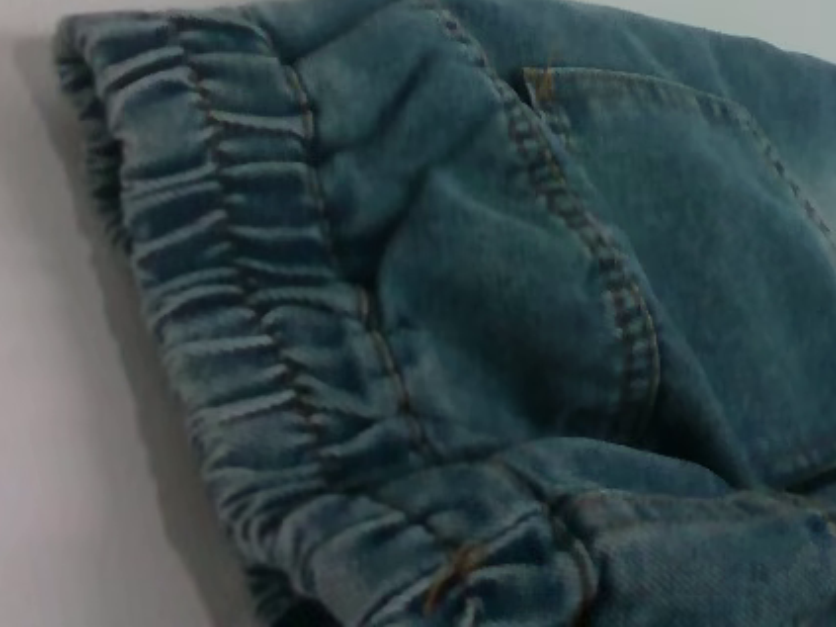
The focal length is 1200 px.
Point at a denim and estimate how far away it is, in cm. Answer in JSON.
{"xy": [560, 311], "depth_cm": 26.6}
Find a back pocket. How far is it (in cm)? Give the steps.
Pixel: (769, 355)
Edge pixels: (656, 79), (805, 477)
Apparent size = sqrt((805 - 656)^2 + (477 - 79)^2) = 425 px
Real size ≈ 12.6 cm
Distance = focal length * real size / apparent size = 1200 * 12.6 / 425 = 35.6 cm
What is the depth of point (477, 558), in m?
0.21
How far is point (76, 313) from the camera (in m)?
0.23
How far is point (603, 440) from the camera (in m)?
0.27
